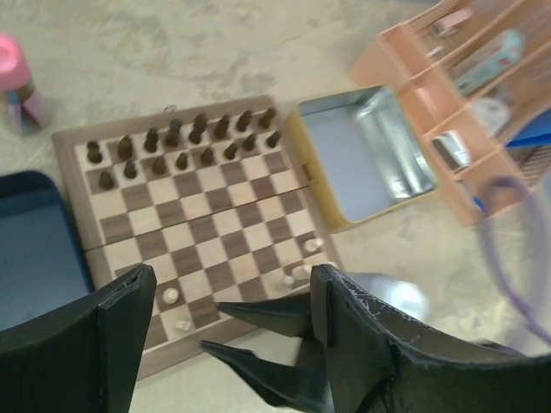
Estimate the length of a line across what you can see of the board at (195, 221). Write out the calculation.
True size ~ 28.3 cm
Edge pixels: (153, 115), (241, 334)
Size in the image = sqrt((241 - 153)**2 + (334 - 115)**2) = 236 px
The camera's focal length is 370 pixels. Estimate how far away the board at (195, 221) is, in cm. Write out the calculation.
Distance = focal length * true size / size in the image = 370 * 28.3 / 236 = 44.4 cm
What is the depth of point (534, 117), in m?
0.60
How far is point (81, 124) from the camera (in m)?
0.45
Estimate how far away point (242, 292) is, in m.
0.43
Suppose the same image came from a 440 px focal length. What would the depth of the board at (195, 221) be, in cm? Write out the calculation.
Distance = focal length * true size / size in the image = 440 * 28.3 / 236 = 52.8 cm
